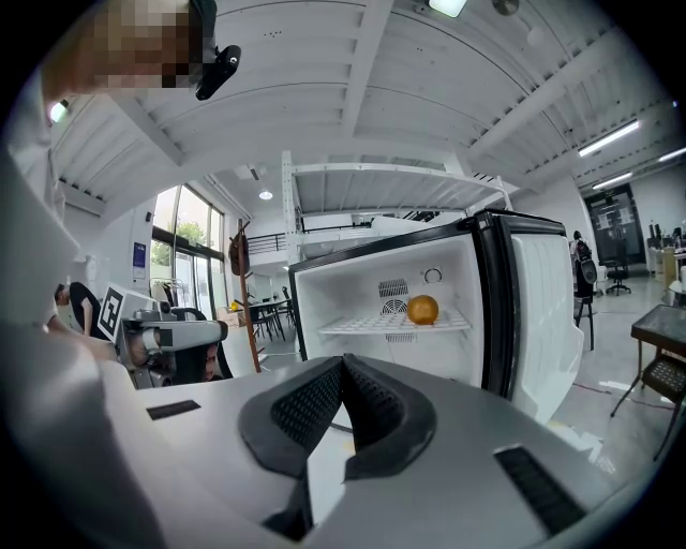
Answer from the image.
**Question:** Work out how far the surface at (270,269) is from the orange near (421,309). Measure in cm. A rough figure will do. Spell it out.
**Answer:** Six hundred seventy-four centimetres

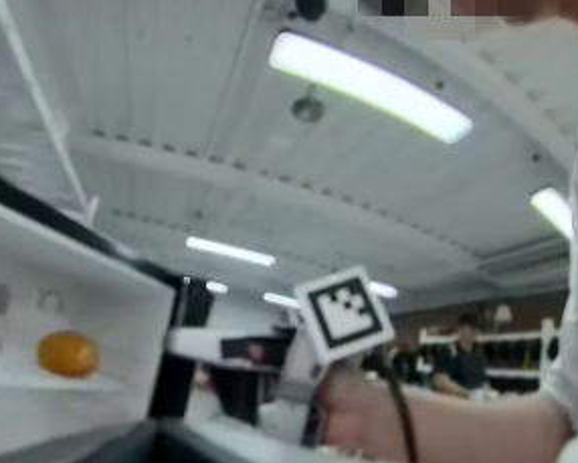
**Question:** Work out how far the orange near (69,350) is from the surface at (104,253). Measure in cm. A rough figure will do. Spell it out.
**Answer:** Fourteen centimetres

